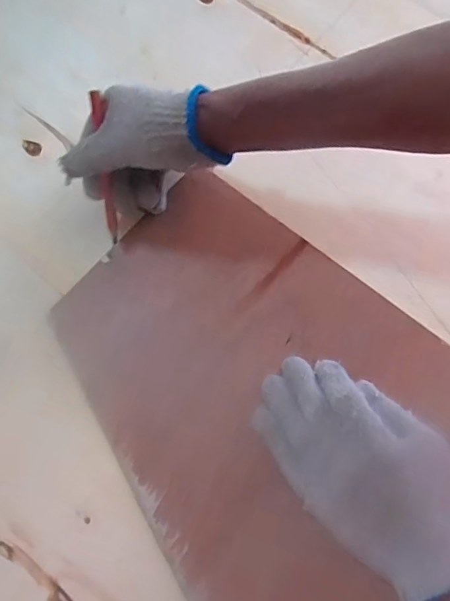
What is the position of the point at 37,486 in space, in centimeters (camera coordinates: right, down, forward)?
(-14.9, 14.8, 36.7)

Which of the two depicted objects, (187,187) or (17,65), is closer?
(187,187)

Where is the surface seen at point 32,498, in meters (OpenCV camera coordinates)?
(-0.152, 0.157, 0.364)

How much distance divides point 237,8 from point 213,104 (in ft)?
0.84

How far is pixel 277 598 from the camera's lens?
340 mm

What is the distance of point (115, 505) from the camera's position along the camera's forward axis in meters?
0.36

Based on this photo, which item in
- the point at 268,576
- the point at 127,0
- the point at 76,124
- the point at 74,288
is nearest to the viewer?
the point at 268,576

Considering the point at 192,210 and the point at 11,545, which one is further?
the point at 192,210

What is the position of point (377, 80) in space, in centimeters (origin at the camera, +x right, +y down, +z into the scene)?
(10.4, -15.0, 31.5)

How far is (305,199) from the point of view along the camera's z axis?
1.436 ft

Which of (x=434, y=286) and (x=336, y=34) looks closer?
(x=434, y=286)

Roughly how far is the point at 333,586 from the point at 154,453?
0.547 ft

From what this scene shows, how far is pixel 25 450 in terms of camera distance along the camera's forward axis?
377 mm

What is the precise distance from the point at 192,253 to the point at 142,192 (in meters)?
0.07

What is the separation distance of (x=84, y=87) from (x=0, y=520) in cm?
41.5

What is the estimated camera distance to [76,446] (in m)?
0.38

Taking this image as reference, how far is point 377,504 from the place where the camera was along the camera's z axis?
308mm

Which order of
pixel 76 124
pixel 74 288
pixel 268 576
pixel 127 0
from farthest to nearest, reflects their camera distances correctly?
1. pixel 127 0
2. pixel 76 124
3. pixel 74 288
4. pixel 268 576

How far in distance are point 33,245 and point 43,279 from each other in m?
0.04

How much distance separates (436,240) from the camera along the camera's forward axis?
0.44 metres

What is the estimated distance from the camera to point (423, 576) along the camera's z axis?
0.977 ft

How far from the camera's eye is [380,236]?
1.431 ft

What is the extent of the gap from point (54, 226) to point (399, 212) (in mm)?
329
